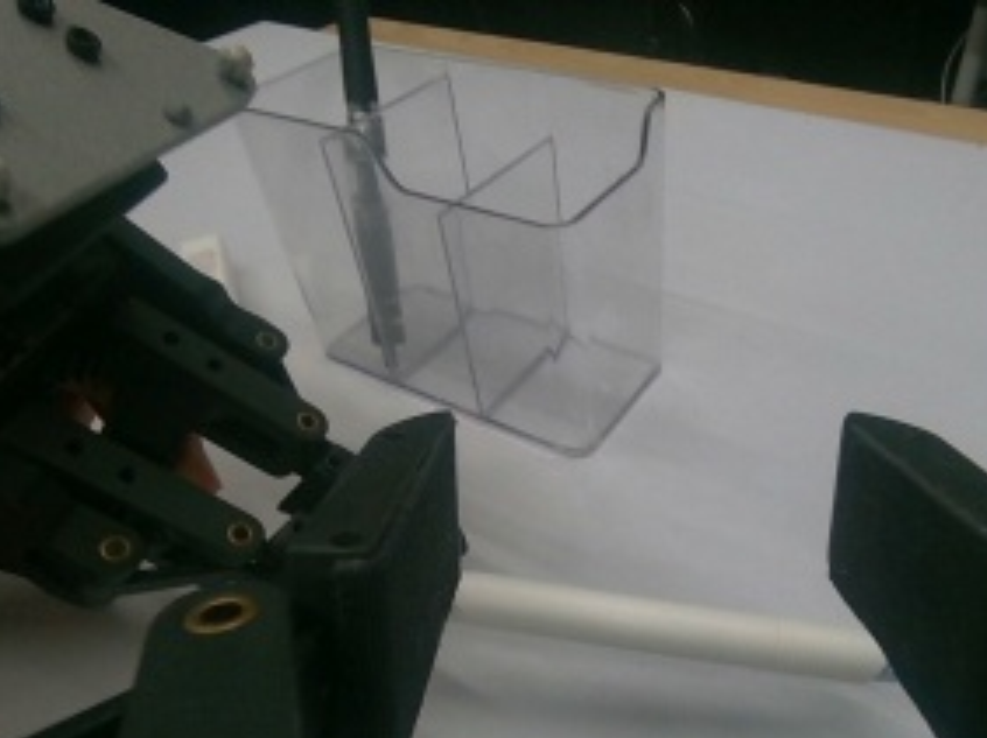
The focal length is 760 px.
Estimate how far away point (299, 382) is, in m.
0.296
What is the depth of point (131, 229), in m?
0.164
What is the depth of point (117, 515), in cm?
14.4
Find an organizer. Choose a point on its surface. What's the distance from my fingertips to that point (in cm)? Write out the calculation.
Where the fingertips would meet: at (624, 463), depth ~ 11.2 cm
Organizer: at (467, 208), depth ~ 20.8 cm
Forward = object depth - fingertip depth = 20.8 - 11.2 = 9.6 cm
Right of the fingertips ~ -3.5 cm
Down from the fingertips ~ -6.4 cm
Straight-line distance = sqrt(forward**2 + right**2 + down**2) = sqrt(9.6**2 + (-3.5)**2 + (-6.4)**2) = 12.1 cm
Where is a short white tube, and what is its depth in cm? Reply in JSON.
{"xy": [516, 603], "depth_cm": 17.9}
